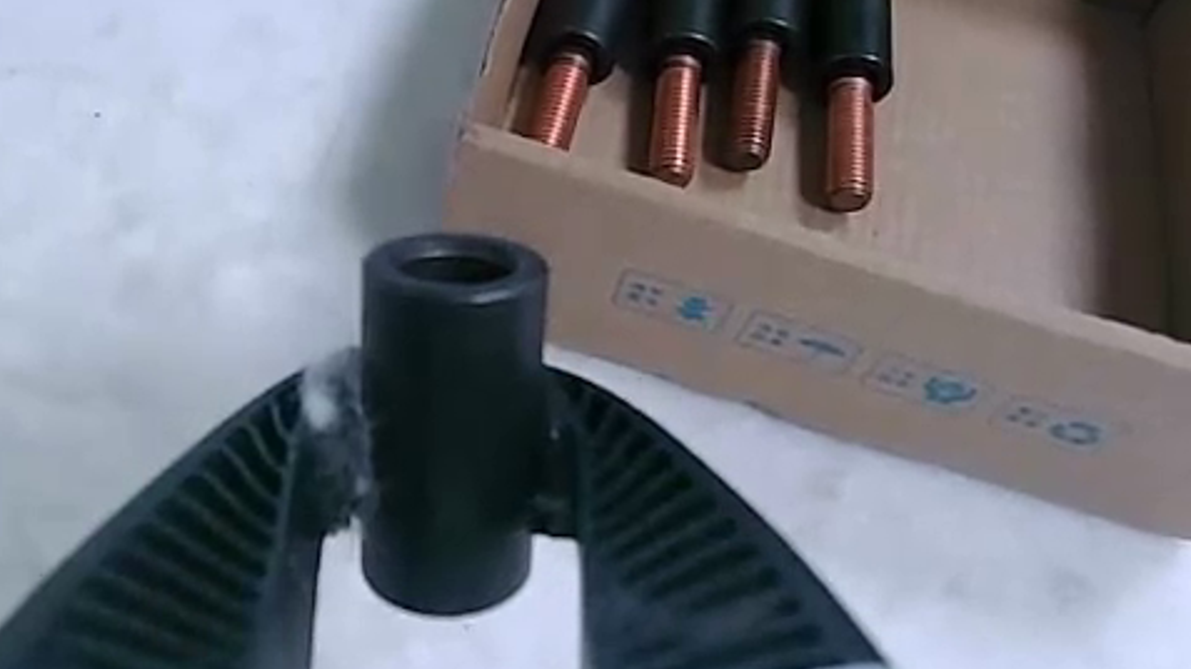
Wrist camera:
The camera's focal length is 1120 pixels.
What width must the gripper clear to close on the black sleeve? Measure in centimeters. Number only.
2.0
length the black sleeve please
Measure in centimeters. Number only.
4.2
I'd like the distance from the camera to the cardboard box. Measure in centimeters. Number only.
17.4
